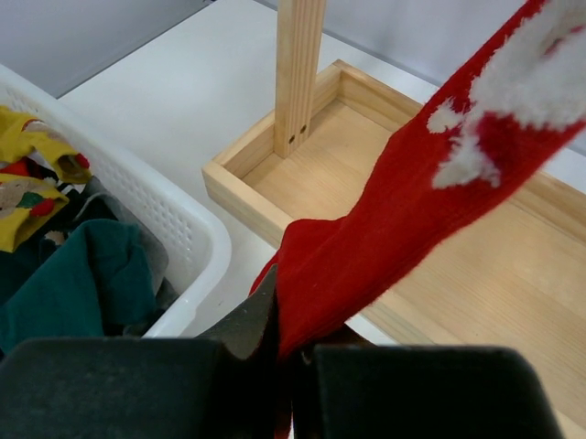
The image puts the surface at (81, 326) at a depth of 23 centimeters.
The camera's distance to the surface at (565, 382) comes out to 32 centimeters.
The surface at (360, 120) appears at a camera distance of 47 centimeters.
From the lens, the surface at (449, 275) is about 36 centimeters away.
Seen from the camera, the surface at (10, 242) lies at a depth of 25 centimeters.
